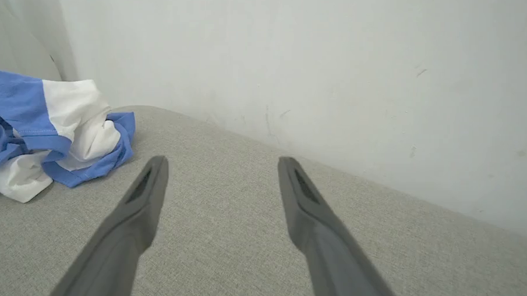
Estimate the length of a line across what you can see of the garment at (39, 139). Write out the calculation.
True span ≈ 14.1 cm
Edge pixels: (38, 192), (41, 79)
Span in the image = √((41 − 38)² + (192 − 79)²) = 113 px
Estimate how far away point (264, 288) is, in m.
0.231
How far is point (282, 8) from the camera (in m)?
0.484
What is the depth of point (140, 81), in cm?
80.3
